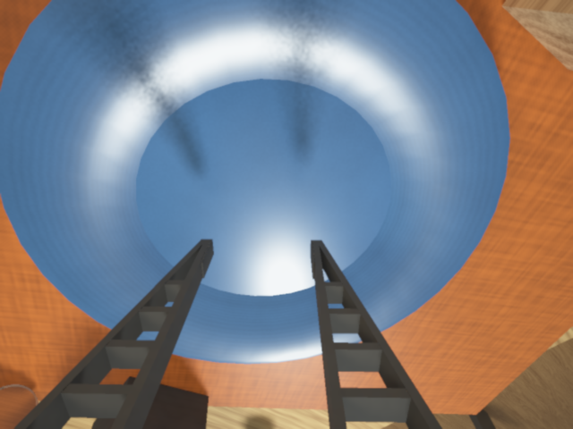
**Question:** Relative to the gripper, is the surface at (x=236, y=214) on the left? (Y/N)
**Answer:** Y

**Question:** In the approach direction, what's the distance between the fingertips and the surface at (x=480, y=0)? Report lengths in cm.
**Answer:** That'd be 2 cm.

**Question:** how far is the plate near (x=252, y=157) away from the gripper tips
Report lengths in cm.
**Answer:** 3 cm away.

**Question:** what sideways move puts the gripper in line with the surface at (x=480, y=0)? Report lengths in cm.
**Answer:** About 7 cm to the right.

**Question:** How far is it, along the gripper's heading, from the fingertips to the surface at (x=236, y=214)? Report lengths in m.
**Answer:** The surface at (x=236, y=214) is 0.02 m ahead.

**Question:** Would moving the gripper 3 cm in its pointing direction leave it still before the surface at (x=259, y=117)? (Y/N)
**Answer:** N

